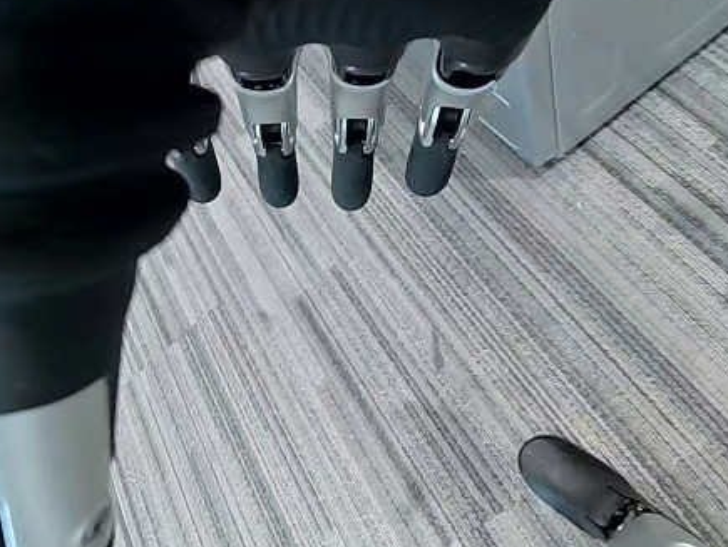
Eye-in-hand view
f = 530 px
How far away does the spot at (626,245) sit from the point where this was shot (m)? 0.610 metres
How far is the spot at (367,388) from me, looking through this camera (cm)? 65.8 centimetres
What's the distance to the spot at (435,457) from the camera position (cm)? 60.1 centimetres
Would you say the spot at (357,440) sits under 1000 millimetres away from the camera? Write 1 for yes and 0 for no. 1
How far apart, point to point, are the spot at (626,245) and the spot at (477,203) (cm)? 16.9 centimetres
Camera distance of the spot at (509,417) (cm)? 58.8 centimetres
